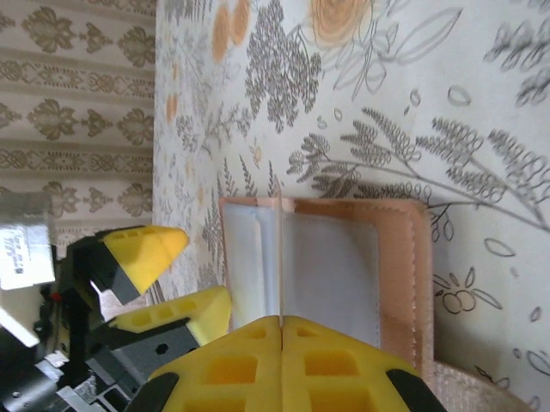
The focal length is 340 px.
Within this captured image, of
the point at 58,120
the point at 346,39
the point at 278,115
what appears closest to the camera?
the point at 346,39

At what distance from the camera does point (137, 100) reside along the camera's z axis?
0.62 m

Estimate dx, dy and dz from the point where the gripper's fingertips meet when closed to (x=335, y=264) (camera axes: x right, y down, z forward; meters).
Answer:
(0.017, -0.017, 0.014)

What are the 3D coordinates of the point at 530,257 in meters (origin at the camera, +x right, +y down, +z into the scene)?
(0.051, 0.010, 0.067)

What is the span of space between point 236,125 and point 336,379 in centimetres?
17.9

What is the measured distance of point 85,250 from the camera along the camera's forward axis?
251 millimetres

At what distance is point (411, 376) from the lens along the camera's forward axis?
61 mm

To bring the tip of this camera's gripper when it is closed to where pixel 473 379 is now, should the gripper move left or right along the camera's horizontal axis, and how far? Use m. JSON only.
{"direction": "right", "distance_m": 0.043}

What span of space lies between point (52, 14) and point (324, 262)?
655mm

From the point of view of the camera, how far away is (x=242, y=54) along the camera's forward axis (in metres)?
0.20

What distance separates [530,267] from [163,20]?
524 millimetres

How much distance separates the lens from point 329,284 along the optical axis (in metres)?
0.11

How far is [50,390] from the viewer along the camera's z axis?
0.18 meters

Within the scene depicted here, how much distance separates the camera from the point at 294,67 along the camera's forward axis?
0.15 m

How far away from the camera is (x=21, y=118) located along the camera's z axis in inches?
21.62

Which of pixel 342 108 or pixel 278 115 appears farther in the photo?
pixel 278 115

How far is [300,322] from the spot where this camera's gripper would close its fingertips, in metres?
0.01

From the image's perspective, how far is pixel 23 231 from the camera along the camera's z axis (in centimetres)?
15.8

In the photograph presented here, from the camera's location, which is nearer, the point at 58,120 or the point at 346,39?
the point at 346,39

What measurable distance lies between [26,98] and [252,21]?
0.54 metres

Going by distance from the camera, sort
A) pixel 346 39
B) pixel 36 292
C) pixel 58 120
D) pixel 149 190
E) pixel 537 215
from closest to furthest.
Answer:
pixel 537 215 < pixel 346 39 < pixel 36 292 < pixel 58 120 < pixel 149 190

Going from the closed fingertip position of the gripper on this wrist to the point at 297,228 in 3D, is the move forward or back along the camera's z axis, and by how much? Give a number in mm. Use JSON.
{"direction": "forward", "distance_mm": 33}

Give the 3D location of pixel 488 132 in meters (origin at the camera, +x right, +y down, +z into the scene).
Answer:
(0.047, -0.016, 0.075)

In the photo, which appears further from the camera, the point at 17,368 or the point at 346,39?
the point at 17,368

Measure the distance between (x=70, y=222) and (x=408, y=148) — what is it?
675 millimetres

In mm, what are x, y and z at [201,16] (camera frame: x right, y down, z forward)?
(-66, -164, 288)

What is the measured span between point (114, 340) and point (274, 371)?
126 mm
